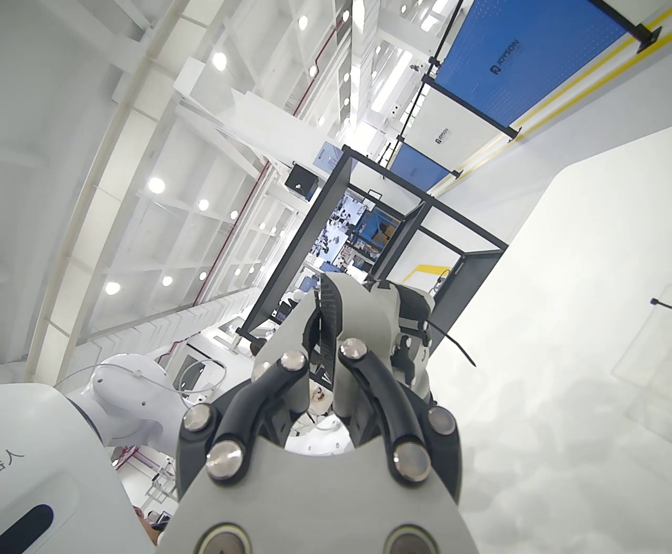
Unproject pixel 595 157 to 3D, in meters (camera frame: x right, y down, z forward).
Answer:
(0.491, -0.208, 0.414)

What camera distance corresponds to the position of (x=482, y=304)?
1.650 feet

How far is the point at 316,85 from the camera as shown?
13.278 ft

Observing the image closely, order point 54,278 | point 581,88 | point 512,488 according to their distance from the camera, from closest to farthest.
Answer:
point 512,488 < point 581,88 < point 54,278

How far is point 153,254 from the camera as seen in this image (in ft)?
10.73

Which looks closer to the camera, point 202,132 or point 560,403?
point 560,403

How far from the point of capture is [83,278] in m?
2.20

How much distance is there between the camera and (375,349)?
0.09m

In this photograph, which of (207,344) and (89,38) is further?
(207,344)

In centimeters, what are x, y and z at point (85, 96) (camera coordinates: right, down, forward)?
(-188.2, -137.0, 181.5)

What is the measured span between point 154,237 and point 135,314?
1.20m

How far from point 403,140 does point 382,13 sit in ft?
7.27

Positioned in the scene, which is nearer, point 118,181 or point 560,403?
point 560,403

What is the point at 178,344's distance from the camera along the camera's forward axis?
4.45 m

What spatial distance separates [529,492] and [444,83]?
3.34 m

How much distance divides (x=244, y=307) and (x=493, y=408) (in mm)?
5750

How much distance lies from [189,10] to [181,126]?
1080 millimetres

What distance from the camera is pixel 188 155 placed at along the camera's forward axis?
9.832 ft

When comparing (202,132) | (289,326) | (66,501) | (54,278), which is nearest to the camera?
(289,326)

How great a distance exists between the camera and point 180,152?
9.443 feet

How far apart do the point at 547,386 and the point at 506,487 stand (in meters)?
0.12

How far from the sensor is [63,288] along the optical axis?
2.21 m

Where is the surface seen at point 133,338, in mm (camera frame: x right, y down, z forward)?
(-2461, 860, 3188)
